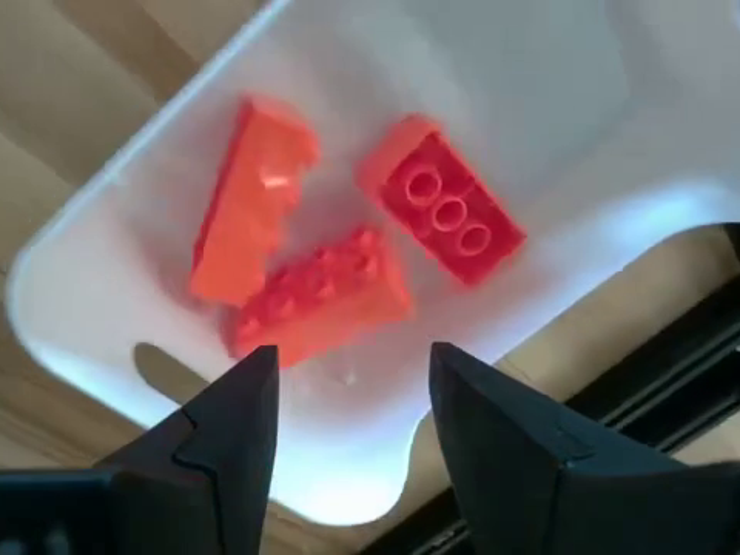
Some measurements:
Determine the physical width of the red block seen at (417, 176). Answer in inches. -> 1.1 inches.
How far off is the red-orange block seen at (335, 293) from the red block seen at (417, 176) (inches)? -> 1.9 inches.
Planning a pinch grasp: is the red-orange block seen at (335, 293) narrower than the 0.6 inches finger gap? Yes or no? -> No.
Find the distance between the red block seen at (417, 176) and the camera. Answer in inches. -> 6.8 inches.
